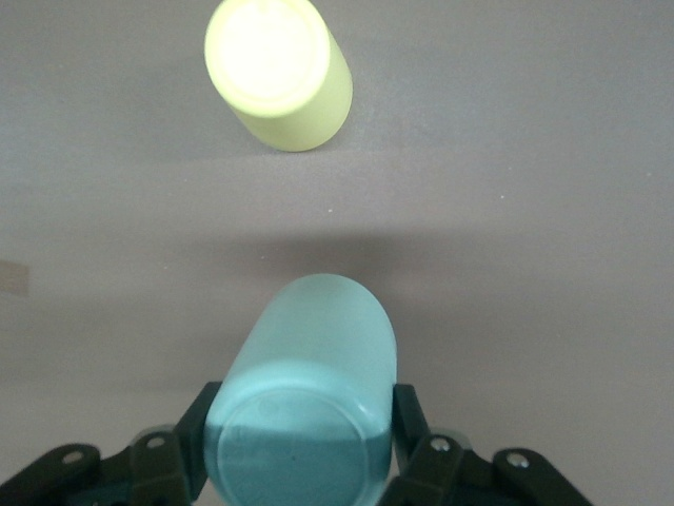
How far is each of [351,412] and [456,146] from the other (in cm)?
19.8

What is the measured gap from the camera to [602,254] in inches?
10.64

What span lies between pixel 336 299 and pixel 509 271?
0.151 metres

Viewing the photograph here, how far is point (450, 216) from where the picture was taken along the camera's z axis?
0.884 ft

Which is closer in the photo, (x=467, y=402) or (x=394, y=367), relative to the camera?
(x=394, y=367)

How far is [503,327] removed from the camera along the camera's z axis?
11.05 inches

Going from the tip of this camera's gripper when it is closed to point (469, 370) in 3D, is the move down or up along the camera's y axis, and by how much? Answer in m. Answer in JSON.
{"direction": "down", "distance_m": 0.022}

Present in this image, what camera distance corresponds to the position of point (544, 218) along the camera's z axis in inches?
10.54

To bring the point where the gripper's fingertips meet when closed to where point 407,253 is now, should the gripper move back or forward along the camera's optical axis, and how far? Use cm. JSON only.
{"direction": "forward", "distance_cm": 11.1}

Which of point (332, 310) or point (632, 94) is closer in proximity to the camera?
point (332, 310)

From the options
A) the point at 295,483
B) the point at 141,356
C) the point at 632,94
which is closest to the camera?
the point at 295,483

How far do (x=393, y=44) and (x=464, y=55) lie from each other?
0.148 feet

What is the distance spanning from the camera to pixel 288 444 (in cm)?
12.1

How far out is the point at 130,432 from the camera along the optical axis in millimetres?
303

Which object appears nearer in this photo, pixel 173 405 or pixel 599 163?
pixel 599 163

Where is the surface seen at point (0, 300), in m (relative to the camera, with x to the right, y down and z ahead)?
(-0.243, 0.033, 0.289)

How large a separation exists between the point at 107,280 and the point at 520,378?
0.299 metres

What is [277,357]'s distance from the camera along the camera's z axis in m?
0.127

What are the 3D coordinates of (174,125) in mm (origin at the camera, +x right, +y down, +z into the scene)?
(-108, -84, 265)

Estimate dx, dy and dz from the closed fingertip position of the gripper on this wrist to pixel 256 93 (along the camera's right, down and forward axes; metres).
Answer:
(-0.026, -0.132, 0.017)

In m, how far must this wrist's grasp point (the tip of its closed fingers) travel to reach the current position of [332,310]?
0.038

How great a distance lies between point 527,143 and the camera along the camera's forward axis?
0.260 meters

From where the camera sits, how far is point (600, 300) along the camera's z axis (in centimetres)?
27.6

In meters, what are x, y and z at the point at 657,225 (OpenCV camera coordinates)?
(0.210, -0.019, 0.266)

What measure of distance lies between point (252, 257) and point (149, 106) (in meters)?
0.119

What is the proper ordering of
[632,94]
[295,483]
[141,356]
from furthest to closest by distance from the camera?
[141,356] → [632,94] → [295,483]

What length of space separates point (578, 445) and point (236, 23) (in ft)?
1.131
